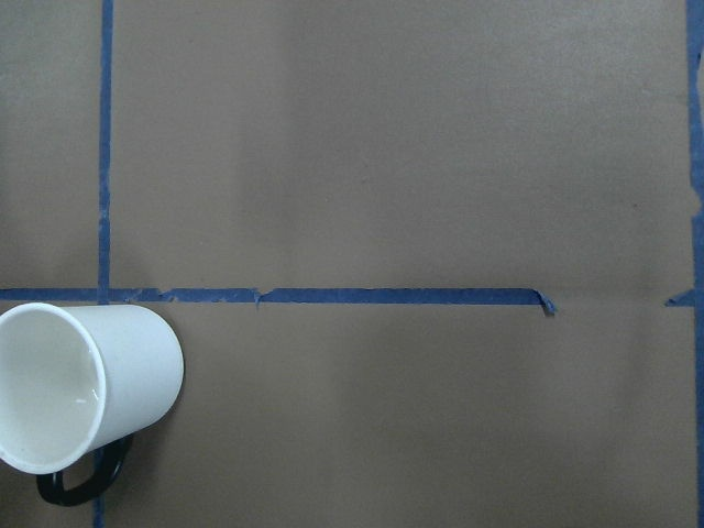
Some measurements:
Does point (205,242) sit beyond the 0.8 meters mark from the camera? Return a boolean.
False

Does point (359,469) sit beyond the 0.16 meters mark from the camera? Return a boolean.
True

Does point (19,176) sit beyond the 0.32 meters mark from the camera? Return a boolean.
True

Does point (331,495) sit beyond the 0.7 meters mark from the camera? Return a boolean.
False

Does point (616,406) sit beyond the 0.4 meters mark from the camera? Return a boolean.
False

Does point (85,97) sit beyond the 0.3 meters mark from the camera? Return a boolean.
True

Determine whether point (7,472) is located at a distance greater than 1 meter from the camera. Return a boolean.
False

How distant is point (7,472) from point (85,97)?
0.296 meters

